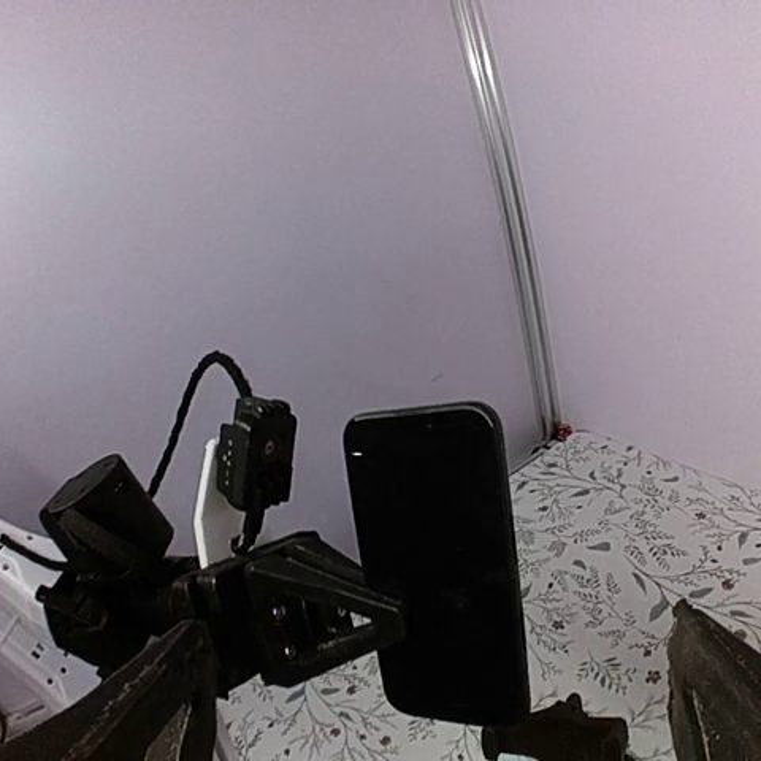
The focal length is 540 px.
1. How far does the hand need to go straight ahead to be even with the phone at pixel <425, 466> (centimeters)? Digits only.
11.6
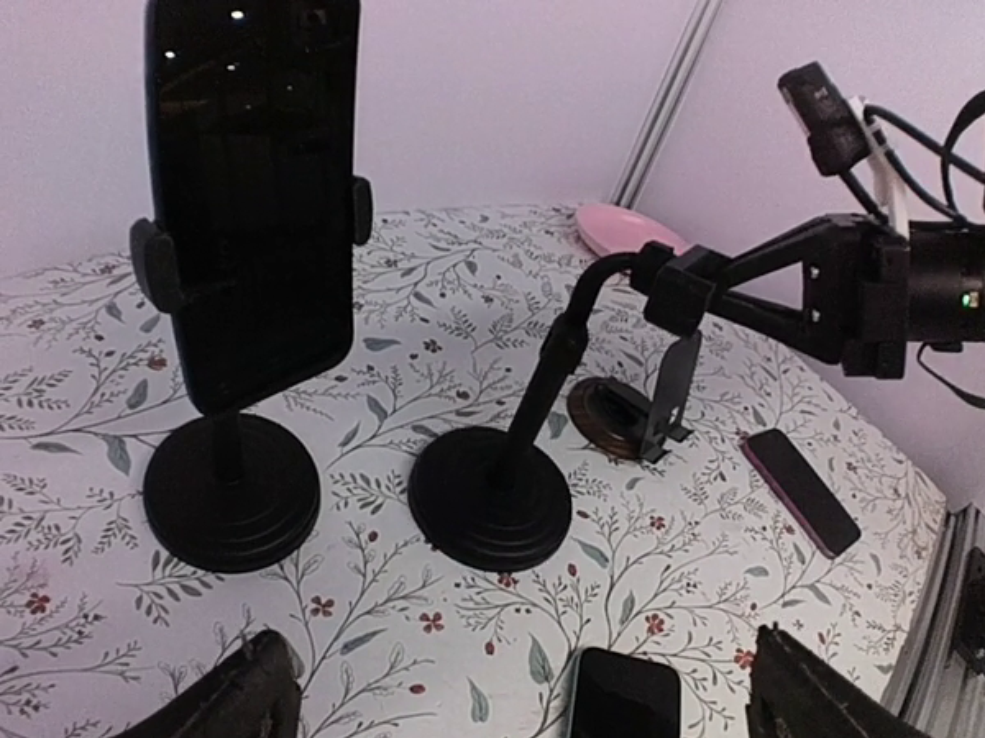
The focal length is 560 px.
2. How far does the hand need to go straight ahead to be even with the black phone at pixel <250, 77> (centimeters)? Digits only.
9.6
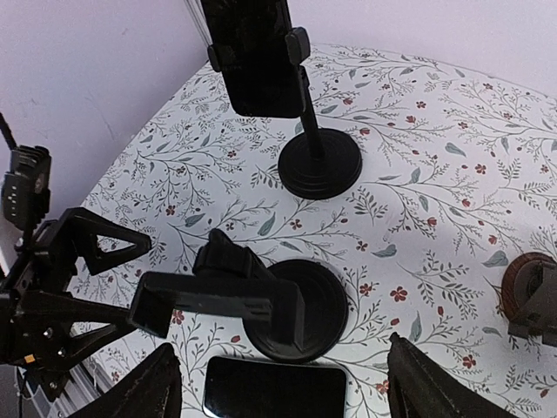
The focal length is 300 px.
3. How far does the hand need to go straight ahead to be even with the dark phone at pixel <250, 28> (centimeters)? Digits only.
17.1
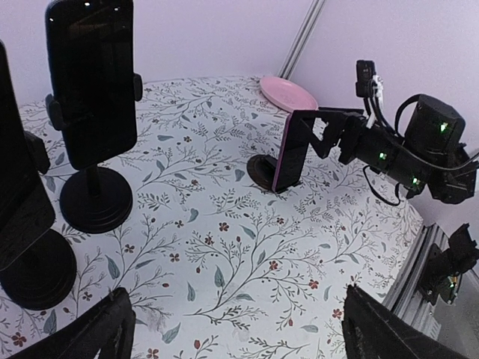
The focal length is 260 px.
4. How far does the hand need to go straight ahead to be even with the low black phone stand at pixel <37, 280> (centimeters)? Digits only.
8.2
